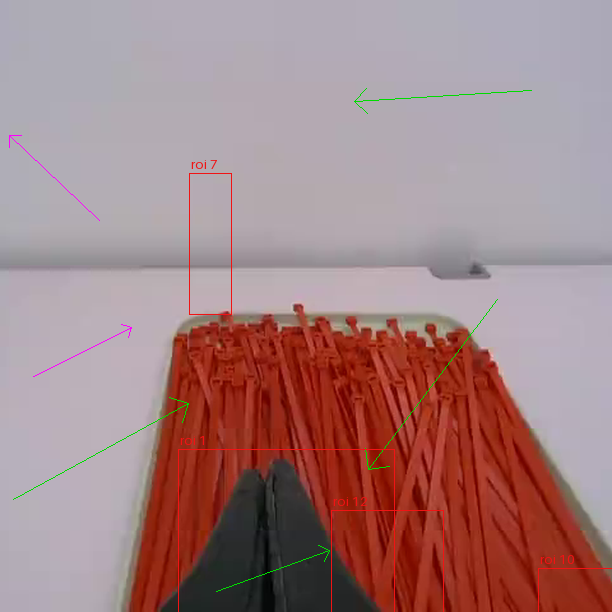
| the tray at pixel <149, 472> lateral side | left |
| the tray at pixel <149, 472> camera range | 318 millimetres |
